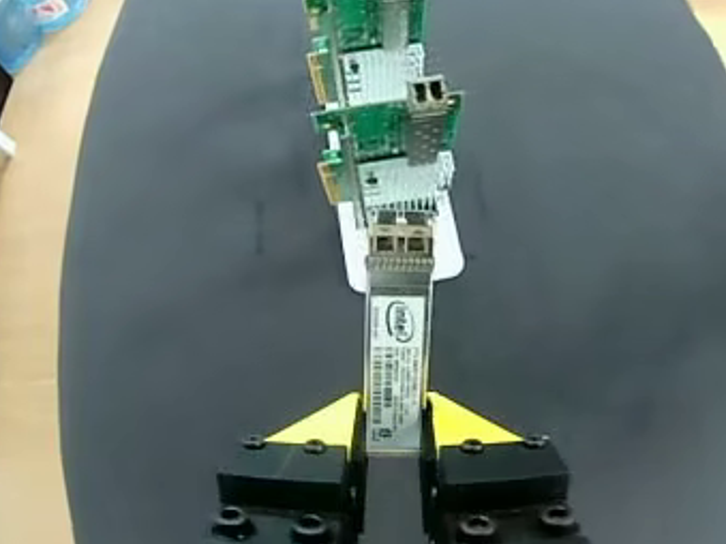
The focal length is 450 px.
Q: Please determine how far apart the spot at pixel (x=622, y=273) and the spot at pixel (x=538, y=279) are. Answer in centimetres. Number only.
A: 7.0
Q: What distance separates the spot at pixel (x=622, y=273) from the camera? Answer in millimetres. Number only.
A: 300
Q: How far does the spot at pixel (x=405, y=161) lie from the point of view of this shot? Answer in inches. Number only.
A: 8.4
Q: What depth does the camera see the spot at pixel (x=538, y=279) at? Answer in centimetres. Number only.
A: 30.4
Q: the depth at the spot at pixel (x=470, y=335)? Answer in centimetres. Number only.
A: 29.8
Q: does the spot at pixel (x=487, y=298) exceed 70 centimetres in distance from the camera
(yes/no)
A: no
